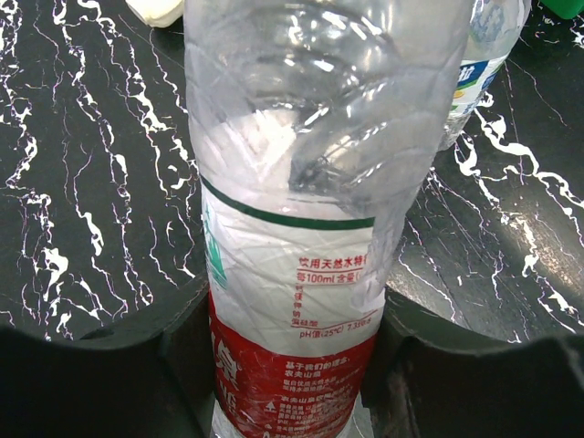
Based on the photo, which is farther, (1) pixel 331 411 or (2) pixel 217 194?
(1) pixel 331 411

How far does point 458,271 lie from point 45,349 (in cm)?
33.1

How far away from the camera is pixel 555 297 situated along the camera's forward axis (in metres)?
0.302

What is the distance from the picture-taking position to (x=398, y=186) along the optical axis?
0.216 feet

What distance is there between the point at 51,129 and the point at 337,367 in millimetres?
478

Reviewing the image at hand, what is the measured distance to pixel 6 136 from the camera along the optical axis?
1.424ft

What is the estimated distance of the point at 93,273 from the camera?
375 millimetres

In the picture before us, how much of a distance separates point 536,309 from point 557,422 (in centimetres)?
32.5

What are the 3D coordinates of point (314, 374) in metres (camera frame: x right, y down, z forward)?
(0.005, 0.037, 0.086)

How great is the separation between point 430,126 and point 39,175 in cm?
47.6

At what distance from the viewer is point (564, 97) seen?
337 millimetres

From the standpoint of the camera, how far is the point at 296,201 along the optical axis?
63 mm

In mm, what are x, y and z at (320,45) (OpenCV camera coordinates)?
(4, -29, 58)

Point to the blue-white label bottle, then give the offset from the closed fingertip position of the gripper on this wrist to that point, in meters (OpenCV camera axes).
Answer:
[488, 55], offset (0.113, -0.114, 0.051)

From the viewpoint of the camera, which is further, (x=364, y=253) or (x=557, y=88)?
(x=557, y=88)

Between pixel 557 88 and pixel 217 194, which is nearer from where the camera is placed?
pixel 217 194

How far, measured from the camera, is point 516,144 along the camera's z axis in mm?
334

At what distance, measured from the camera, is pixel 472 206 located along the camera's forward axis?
1.078 feet

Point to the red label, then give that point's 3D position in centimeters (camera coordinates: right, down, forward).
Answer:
[292, 275], at (0.0, 1.0, 6.9)
